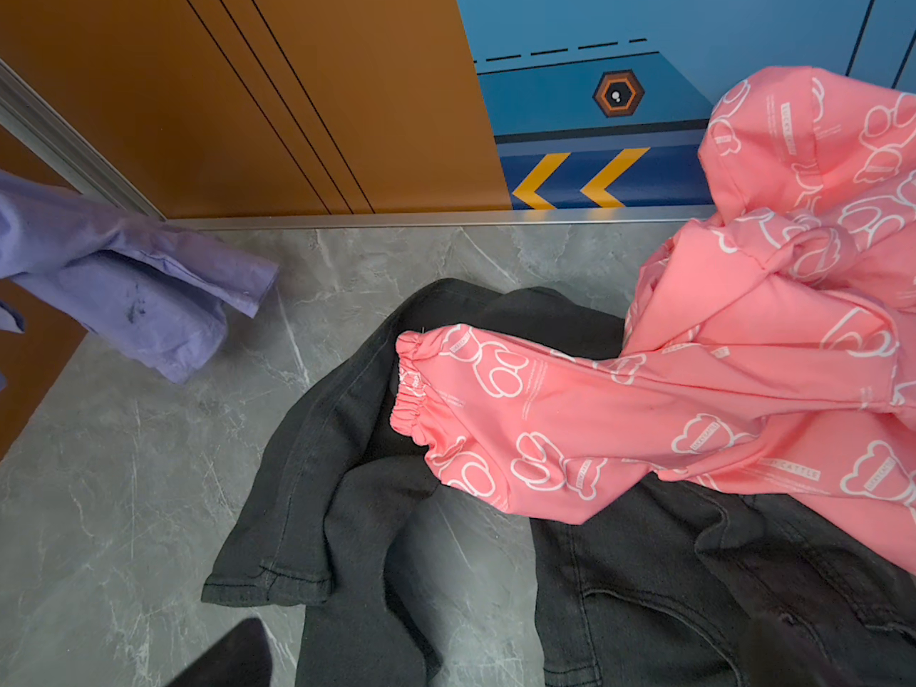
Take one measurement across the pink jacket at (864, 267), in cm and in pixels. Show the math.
Physical size ≈ 27.4 cm
Edge pixels: (803, 501), (911, 95)
Apparent size = √((911 − 803)² + (501 − 95)²) = 420 px
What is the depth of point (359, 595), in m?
0.371
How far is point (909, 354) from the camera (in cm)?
23.9
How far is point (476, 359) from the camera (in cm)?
33.1
